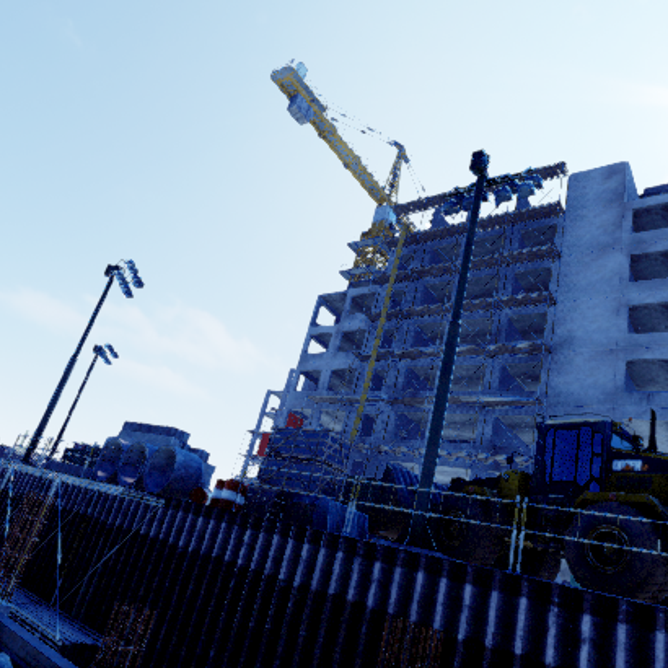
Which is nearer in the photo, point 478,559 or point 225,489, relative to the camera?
point 478,559

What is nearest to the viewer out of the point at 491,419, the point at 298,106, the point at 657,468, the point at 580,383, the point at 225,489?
the point at 657,468

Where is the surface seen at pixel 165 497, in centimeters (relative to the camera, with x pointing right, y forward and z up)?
(-520, 1582, -508)

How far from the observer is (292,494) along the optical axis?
559 inches

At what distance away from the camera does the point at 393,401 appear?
41438mm

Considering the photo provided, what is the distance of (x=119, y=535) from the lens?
16492 millimetres

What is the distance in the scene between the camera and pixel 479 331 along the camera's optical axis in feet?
145

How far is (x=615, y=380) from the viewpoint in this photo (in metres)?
33.1

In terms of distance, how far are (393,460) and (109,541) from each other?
2628 centimetres

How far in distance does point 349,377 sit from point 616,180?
27.4 metres

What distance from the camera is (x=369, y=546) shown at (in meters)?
11.1

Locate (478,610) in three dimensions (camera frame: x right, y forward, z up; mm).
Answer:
(2613, 9317, -5027)

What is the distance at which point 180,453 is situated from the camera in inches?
691

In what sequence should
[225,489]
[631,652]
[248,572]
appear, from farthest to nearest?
[225,489] > [248,572] > [631,652]

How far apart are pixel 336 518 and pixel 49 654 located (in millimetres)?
7213

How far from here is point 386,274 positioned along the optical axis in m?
47.4

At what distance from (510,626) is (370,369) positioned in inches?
1317

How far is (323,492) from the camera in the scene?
46.3 feet

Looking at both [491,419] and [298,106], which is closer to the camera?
[491,419]

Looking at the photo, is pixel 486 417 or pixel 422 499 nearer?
pixel 422 499

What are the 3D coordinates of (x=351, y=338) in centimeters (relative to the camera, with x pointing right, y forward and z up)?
(169, 5202, -53)

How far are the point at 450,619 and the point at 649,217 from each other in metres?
38.9

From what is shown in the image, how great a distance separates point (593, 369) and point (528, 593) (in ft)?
94.5
